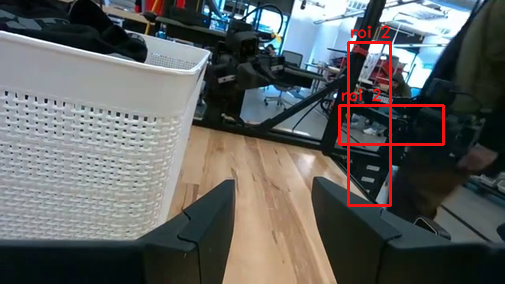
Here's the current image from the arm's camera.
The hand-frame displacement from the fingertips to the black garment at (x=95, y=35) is 17.3cm left, 7.1cm up and 18.2cm forward.
